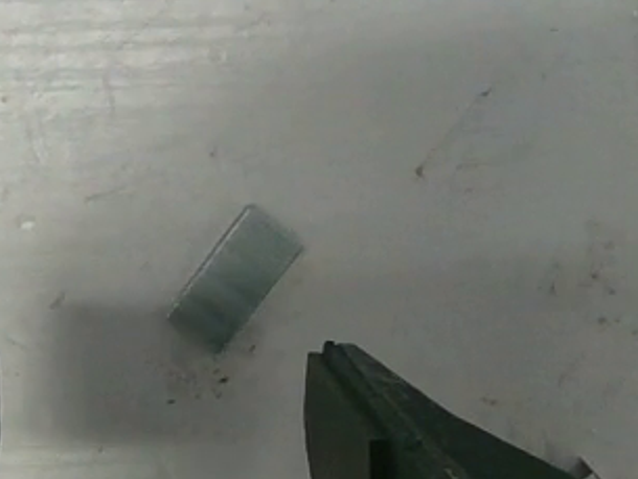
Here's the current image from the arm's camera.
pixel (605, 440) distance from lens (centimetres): 18
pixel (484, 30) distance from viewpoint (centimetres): 17
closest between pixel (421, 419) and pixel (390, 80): pixel (421, 419)
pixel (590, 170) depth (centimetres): 17
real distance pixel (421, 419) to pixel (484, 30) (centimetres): 8
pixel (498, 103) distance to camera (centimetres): 17
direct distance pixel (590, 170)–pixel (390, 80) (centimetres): 4
